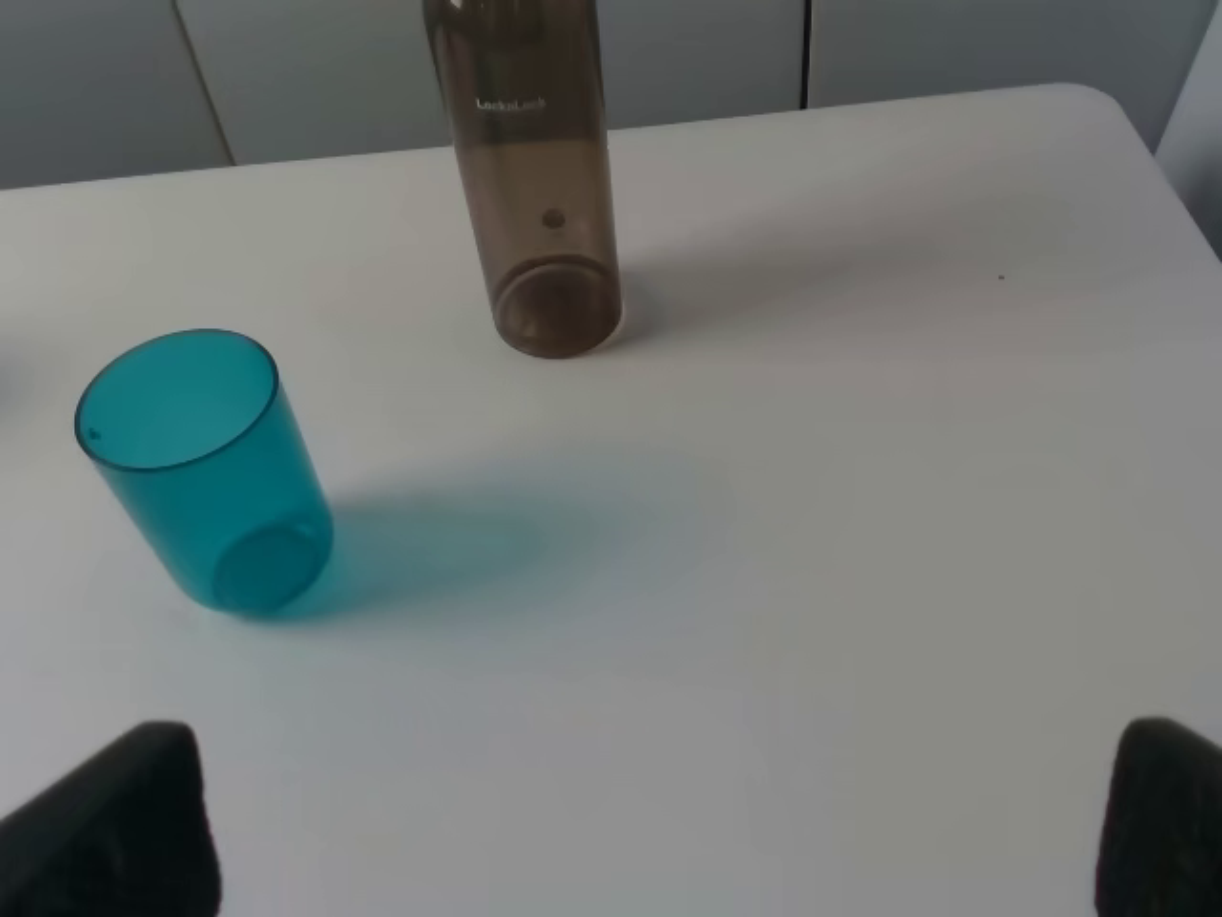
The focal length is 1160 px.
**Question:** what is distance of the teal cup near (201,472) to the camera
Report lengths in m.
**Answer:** about 0.368 m

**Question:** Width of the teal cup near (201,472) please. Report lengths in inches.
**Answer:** about 2.4 in

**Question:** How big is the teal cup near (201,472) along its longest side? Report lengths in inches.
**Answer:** about 4.2 in

